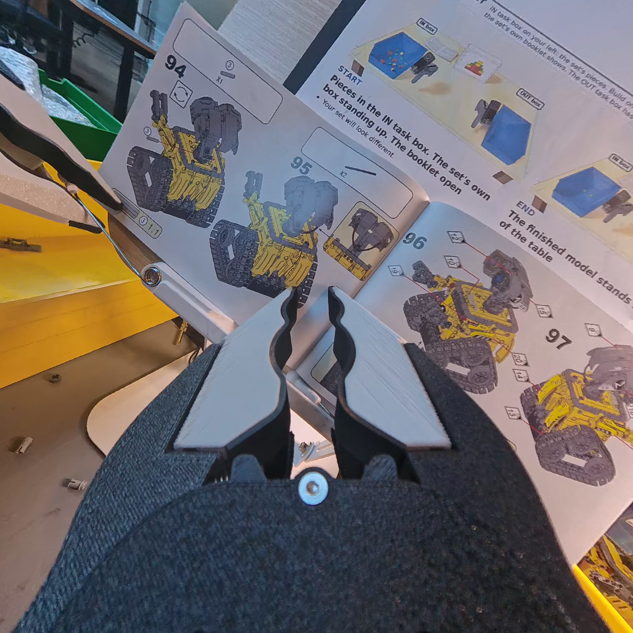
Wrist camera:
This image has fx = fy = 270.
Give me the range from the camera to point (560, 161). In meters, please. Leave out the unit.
0.147

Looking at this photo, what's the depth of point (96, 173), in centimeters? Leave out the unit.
15.9

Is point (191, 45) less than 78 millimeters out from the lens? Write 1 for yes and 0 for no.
0

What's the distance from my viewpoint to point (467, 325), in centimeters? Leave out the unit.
14.5

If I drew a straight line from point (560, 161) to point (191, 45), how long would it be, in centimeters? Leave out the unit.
22.1

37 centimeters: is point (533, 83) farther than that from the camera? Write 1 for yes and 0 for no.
0

